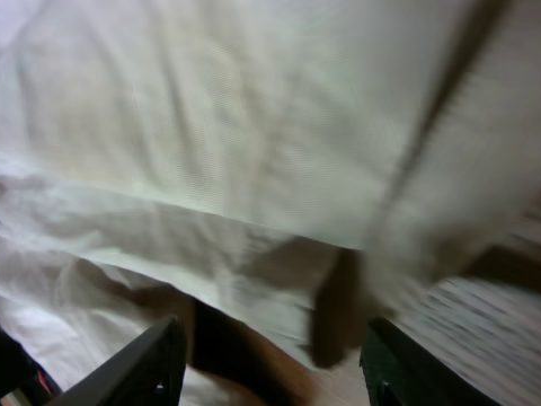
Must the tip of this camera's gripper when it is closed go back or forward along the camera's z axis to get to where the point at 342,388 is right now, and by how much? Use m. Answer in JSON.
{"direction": "forward", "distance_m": 0.058}

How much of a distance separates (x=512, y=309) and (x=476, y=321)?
1.1 cm

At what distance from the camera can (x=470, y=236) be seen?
9.7 cm

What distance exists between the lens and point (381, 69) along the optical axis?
0.297 feet

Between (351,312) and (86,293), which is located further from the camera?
(86,293)

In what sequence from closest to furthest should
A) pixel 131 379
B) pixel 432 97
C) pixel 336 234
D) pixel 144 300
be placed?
pixel 131 379 → pixel 432 97 → pixel 336 234 → pixel 144 300

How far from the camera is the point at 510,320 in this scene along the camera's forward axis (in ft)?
0.322

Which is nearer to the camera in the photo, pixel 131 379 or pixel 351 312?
pixel 131 379

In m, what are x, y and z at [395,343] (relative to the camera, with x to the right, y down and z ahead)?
(0.026, 0.029, 0.076)

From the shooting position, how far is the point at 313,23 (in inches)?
3.75

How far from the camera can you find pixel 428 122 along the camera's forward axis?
3.54 inches

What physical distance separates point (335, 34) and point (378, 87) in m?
0.018

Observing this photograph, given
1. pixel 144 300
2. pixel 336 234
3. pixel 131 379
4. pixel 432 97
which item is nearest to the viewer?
pixel 131 379

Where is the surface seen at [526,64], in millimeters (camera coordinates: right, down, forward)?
(54, -29, 76)

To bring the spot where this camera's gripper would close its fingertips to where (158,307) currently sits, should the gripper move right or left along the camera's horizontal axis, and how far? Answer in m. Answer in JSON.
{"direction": "left", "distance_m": 0.055}

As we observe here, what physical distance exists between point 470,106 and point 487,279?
4.7 centimetres

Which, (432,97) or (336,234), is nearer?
(432,97)

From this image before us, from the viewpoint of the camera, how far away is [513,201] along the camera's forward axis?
0.087 m

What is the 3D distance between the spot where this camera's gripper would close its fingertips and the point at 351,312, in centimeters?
4.1

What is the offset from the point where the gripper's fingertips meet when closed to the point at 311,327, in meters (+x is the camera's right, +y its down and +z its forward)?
(0.013, 0.007, 0.026)

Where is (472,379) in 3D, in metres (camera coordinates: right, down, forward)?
(0.063, 0.055, 0.112)

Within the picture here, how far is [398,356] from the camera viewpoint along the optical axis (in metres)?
0.070

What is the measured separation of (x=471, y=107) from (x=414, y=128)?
13 millimetres

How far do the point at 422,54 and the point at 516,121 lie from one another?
0.085 feet

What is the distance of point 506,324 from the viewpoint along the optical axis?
99 mm

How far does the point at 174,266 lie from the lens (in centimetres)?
14.6
